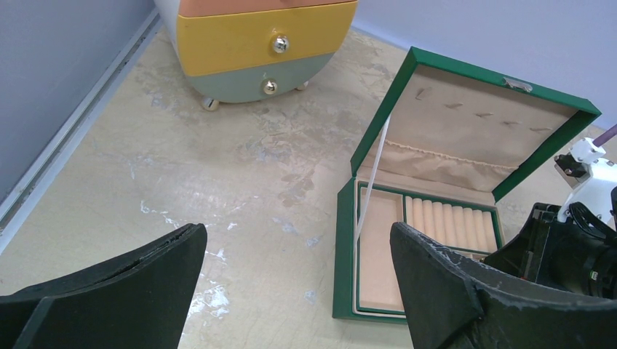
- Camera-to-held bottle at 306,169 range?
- This image doesn't seem to have a held bottle in it.
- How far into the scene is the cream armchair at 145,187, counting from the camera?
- I'd need a view that shows the cream armchair, and this one doesn't.
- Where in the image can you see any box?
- 343,254
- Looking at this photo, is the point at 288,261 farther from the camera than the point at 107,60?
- No
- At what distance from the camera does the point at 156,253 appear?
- I'd estimate 102 millimeters.
